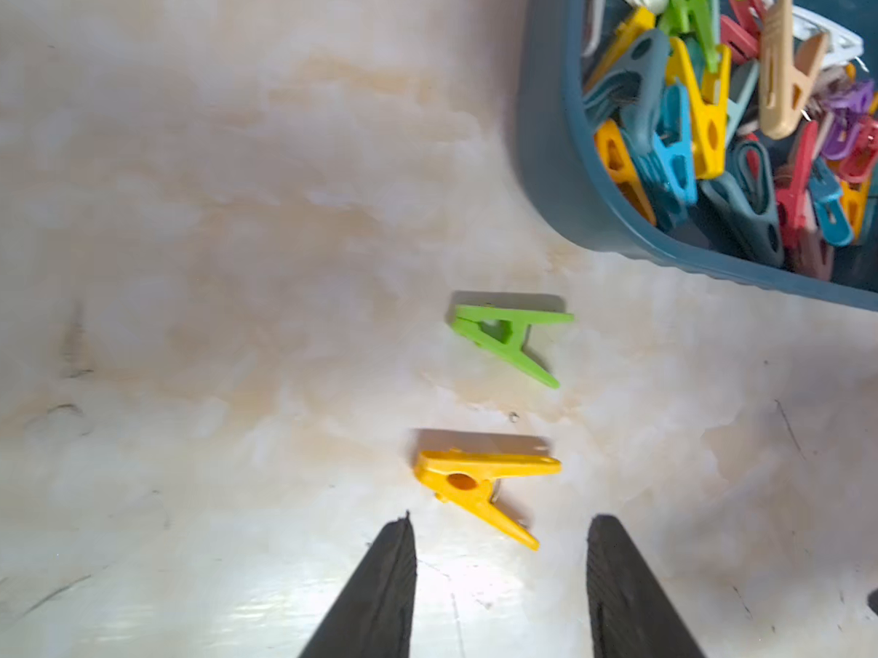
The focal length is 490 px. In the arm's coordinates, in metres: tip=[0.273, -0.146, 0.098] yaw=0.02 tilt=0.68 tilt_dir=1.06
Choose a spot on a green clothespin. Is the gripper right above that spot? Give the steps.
Green clothespin: pixel (509, 331)
Going straight down, the gripper lands at: (402, 455)
Error right in the picture ~ 0.039 m
Error up in the picture ~ 0.040 m
Picture right, in the arm's axes = (cos(yaw), sin(yaw)) = (cos(0.02), sin(0.02)) = (1.000, 0.020)
Picture up, in the arm's axes = (-sin(yaw), cos(yaw)) = (-0.020, 1.000)
Move = error right * picture right + error up * picture up = 0.039 * (1.000, 0.020) + 0.040 * (-0.020, 1.000) = (0.038, 0.041) m
New position = tip + move = (0.273, -0.146) + (0.038, 0.041) = (0.311, -0.105) m
Distance to move = sqrt(0.038**2 + 0.041**2) = 0.056 m
Lined up (within 0.02 m)? 0.056 >= 0.02, so no
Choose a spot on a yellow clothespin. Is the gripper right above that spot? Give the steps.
Yellow clothespin: pixel (481, 479)
Going straight down, the gripper lands at: (402, 455)
Error right in the picture ~ 0.027 m
Error up in the picture ~ -0.009 m
Picture right, in the arm's axes = (cos(yaw), sin(yaw)) = (cos(0.02), sin(0.02)) = (1.000, 0.020)
Picture up, in the arm's axes = (-sin(yaw), cos(yaw)) = (-0.020, 1.000)
Move = error right * picture right + error up * picture up = 0.027 * (1.000, 0.020) + (-0.009) * (-0.020, 1.000) = (0.027, -0.008) m
New position = tip + move = (0.273, -0.146) + (0.027, -0.008) = (0.300, -0.154) m
Distance to move = sqrt(0.027**2 + (-0.008)**2) = 0.028 m
Lined up (within 0.02 m)? 0.028 >= 0.02, so no
